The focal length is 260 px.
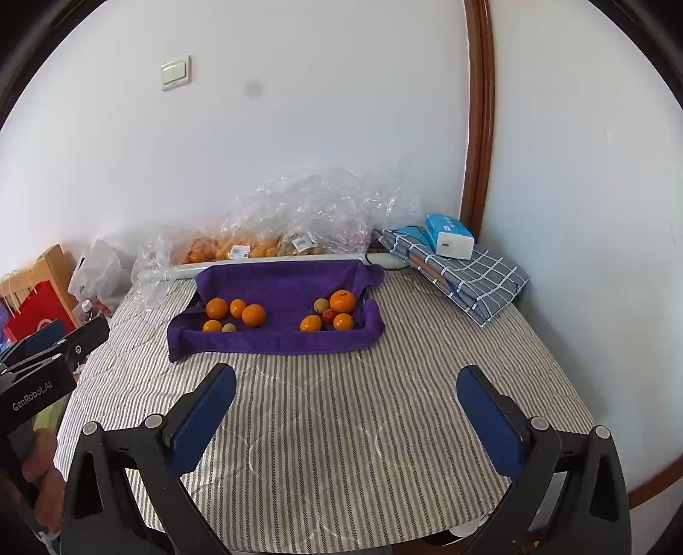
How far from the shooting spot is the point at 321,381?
1.144ft

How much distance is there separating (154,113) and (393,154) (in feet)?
2.182

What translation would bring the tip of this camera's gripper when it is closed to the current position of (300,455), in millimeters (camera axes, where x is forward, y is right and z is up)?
(131, -54, -153)

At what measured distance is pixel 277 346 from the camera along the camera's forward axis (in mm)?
377

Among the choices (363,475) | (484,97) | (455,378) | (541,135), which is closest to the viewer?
(363,475)

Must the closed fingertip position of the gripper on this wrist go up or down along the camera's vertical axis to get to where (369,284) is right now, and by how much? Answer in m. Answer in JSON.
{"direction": "up", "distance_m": 0.049}

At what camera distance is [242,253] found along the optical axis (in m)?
0.593

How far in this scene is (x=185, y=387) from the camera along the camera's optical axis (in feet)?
1.063

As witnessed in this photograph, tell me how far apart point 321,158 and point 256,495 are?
680 mm

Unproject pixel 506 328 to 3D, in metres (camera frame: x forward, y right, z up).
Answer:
(0.422, 0.298, -0.069)

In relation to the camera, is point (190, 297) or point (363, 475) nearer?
point (363, 475)

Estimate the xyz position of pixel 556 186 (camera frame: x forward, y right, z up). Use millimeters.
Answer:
(384, 436, 218)

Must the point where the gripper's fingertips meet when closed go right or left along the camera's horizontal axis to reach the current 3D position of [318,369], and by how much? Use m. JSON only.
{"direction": "left", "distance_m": 0.041}

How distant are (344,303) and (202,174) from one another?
0.514m

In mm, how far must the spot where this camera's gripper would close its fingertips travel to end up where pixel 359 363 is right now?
255

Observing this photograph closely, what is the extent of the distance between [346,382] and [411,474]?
154 mm

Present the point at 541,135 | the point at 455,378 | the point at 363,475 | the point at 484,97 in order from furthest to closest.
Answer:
1. the point at 484,97
2. the point at 541,135
3. the point at 455,378
4. the point at 363,475

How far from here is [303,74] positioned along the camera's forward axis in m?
0.467

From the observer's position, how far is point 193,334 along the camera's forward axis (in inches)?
14.44

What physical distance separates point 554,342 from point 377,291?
420 mm

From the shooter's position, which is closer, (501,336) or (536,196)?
(501,336)

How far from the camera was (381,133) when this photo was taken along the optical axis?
22.84 inches

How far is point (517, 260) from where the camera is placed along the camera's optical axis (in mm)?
559

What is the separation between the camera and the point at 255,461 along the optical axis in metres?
0.248

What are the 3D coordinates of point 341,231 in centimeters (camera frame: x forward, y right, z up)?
(58.1, -1.0, 13.4)

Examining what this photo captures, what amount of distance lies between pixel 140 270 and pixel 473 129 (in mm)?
923

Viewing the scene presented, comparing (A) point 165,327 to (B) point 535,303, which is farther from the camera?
(B) point 535,303
